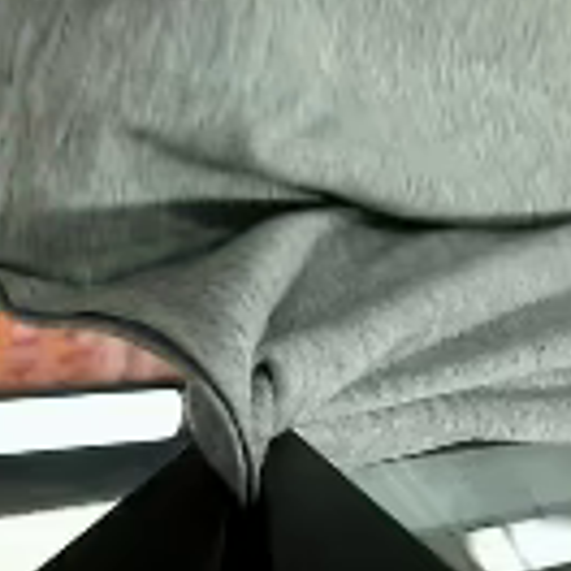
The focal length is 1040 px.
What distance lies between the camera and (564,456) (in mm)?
411

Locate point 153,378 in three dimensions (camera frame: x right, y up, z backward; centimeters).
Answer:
(-3.6, -2.5, -28.1)

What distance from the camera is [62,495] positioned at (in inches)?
11.34

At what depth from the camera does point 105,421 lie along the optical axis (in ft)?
0.922

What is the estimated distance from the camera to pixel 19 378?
0.259 meters

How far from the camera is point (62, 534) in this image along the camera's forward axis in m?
0.296

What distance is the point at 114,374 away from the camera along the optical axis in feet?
0.898

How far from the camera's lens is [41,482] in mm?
282

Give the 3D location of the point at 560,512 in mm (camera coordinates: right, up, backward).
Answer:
(113, -93, -432)

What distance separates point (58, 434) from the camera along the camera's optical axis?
27.5 cm

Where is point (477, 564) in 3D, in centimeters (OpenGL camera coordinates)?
(7.7, -11.2, -42.0)

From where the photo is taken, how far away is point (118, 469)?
293mm
